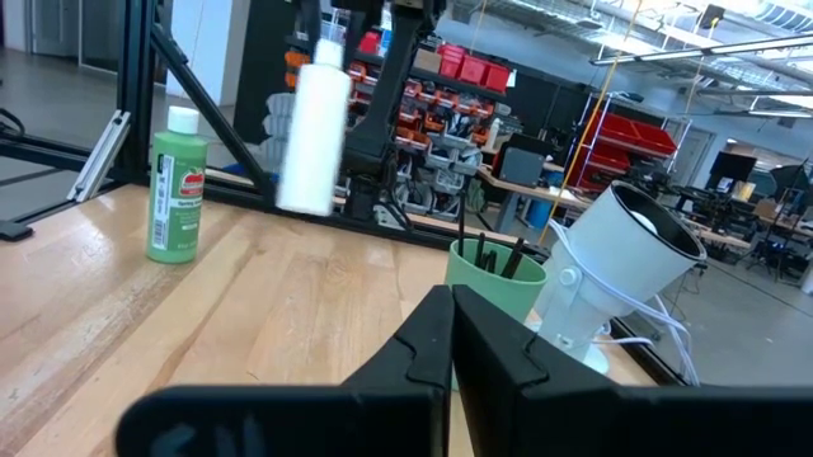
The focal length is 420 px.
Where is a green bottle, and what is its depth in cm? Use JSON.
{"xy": [179, 146], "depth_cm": 39.2}
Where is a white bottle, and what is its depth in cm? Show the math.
Position in the image: (311, 160)
Edge pixels: (303, 212), (332, 42)
Apparent span = √((332 − 303)² + (212 − 42)²) = 172 px
Real span ≈ 15.9 cm
Distance from the camera = focal length × real span / apparent span = 420 × 15.9 / 172 = 38.8 cm
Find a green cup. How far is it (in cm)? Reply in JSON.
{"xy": [512, 293], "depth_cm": 32.4}
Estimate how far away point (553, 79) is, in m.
4.65
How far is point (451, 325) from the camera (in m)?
0.08
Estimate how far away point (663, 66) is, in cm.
478.1
